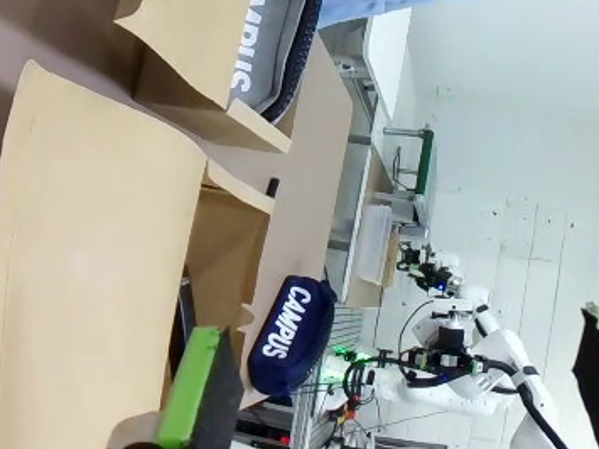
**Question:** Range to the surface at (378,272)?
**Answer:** approx. 255 cm

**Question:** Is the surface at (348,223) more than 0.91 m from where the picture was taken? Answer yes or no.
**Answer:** yes

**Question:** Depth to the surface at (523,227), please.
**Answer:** approx. 349 cm

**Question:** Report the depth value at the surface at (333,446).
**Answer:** approx. 242 cm

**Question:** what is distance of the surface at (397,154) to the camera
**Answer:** approx. 253 cm

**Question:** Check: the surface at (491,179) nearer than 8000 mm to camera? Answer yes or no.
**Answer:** yes

